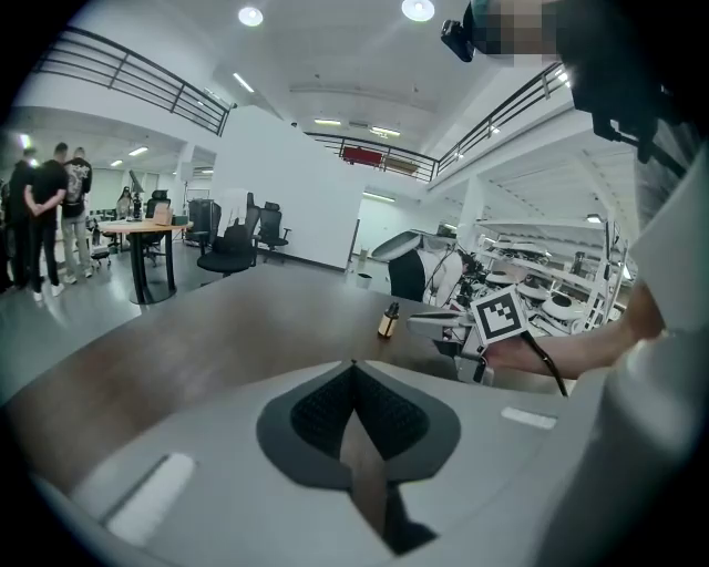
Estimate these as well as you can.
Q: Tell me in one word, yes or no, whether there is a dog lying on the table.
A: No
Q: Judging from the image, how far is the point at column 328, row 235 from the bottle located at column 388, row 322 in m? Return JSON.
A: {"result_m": 3.4}
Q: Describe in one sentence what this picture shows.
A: A wide-angle view from a gripper over a brown table with a small bottle on it, in a large white room with office chairs, a round table, people standing on the left and a person's arm on the right.
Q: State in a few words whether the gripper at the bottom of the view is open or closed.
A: Partly open, tips together
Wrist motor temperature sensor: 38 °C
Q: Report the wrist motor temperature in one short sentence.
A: The wrist motor temperature is 38 °C.
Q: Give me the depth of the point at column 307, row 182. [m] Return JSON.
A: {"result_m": 3.1}
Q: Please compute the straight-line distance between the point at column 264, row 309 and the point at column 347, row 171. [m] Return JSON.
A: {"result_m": 3.7}
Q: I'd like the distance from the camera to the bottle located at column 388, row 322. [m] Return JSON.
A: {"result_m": 0.3}
